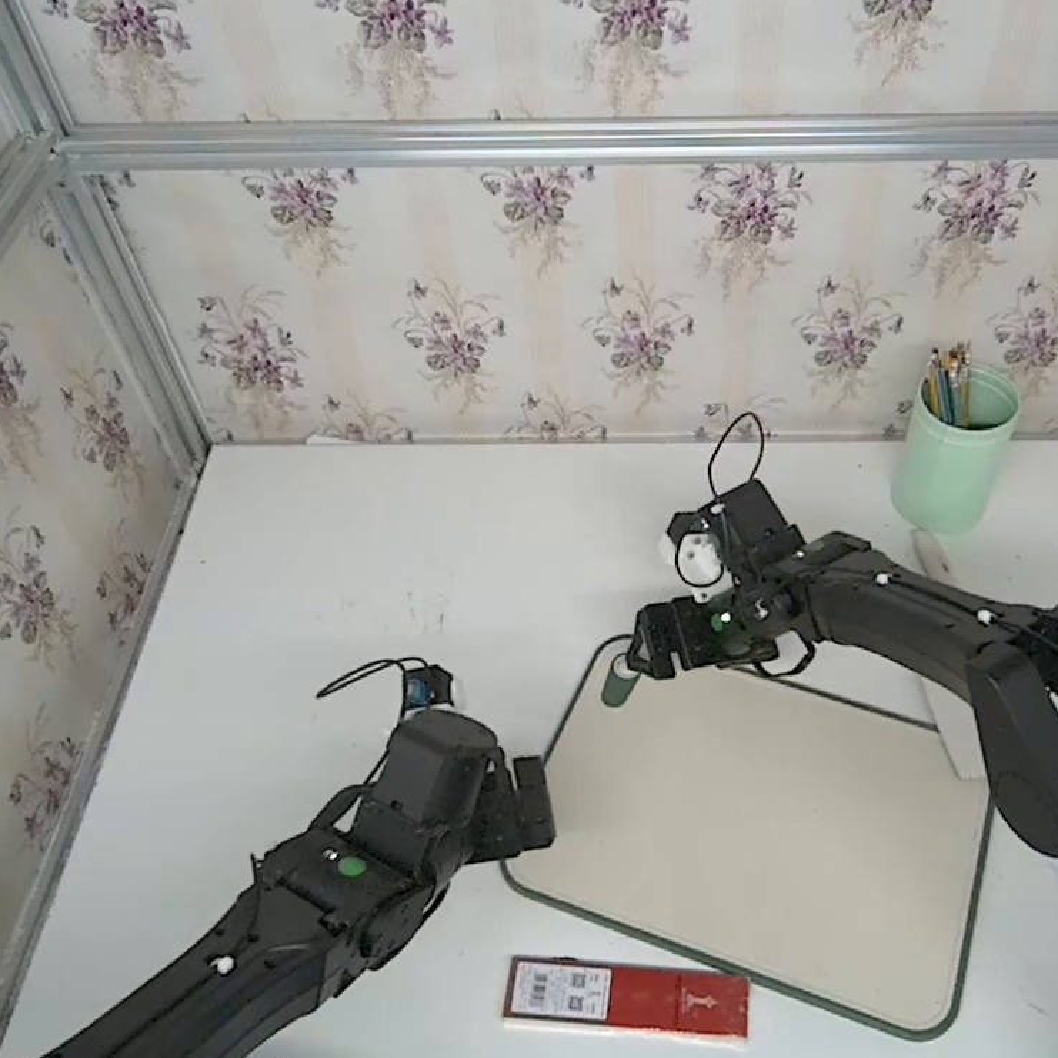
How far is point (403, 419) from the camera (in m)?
1.248
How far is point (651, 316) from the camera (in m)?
1.154
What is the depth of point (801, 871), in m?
0.892
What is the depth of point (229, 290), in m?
1.128
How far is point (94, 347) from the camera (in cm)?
107.7
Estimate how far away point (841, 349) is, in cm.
119.2
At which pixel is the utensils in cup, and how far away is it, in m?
(948, 373), 1.050 m
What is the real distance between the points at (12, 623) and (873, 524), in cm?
84.7
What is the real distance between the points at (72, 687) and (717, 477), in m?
0.671
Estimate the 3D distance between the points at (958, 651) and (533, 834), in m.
0.346
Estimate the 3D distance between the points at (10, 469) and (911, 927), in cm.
87.8
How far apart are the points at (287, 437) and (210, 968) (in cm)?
84.1
